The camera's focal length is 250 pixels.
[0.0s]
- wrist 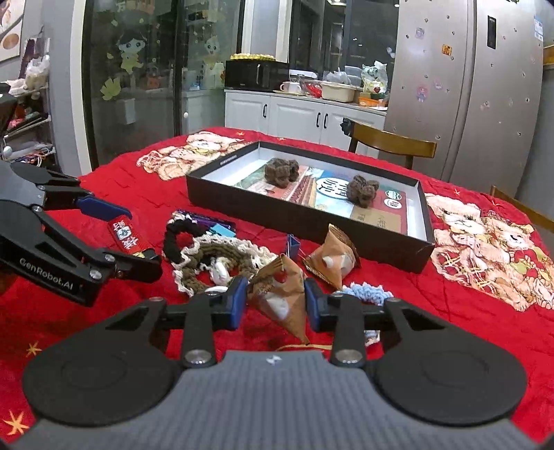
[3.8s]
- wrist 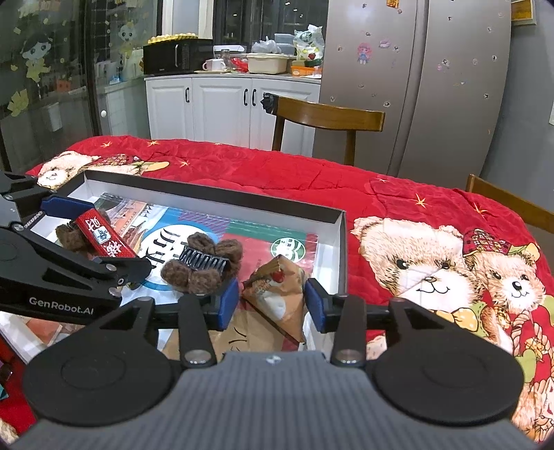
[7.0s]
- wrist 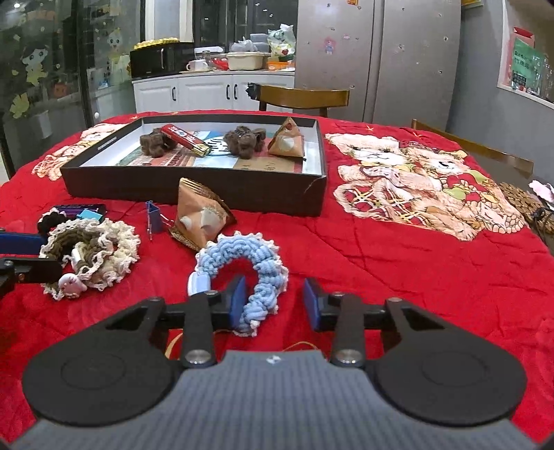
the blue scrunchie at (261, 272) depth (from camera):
14.4 cm
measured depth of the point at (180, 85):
167.2 cm
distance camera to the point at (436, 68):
102.6 cm
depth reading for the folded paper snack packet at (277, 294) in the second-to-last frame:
14.9 cm
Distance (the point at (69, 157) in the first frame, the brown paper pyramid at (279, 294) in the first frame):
161.2 cm
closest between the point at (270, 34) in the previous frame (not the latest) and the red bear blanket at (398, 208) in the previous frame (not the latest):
The red bear blanket at (398, 208) in the previous frame (not the latest)
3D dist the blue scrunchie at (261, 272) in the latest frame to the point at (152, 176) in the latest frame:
15.9 cm
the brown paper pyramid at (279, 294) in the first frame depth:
13.6 cm
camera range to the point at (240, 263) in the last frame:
17.4 cm
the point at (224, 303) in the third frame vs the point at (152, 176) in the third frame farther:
The point at (152, 176) in the third frame
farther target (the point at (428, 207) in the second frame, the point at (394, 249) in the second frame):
The point at (428, 207) in the second frame
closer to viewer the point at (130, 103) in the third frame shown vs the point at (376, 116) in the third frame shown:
The point at (376, 116) in the third frame shown
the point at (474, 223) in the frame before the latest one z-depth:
27.8 cm
